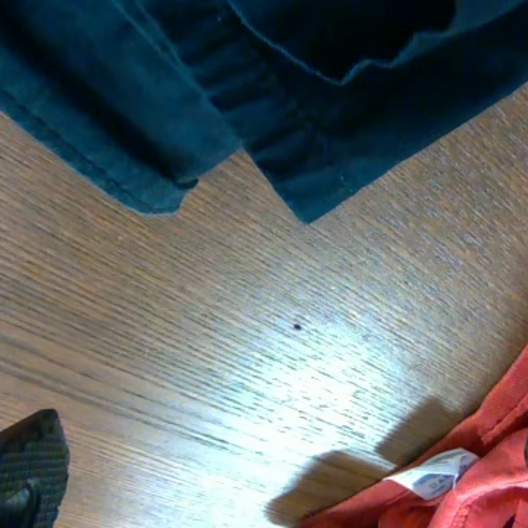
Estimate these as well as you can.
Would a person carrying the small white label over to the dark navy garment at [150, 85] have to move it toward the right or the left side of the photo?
left

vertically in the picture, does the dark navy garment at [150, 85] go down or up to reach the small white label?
down

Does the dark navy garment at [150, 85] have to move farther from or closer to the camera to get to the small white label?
farther

